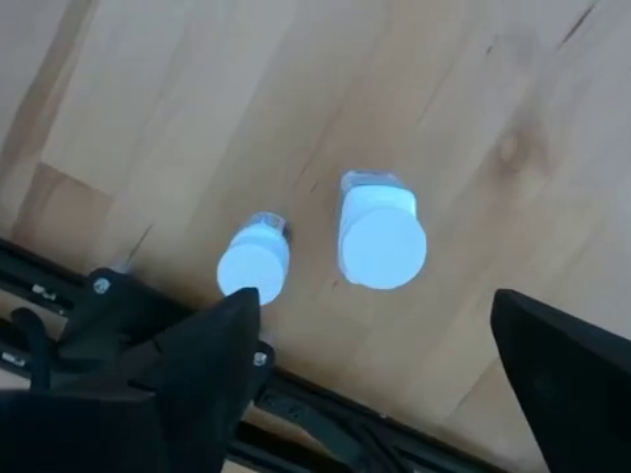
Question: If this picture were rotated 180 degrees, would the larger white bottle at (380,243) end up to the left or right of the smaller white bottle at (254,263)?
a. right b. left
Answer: b. left

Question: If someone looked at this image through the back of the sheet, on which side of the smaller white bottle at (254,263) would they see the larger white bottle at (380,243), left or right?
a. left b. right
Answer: a. left

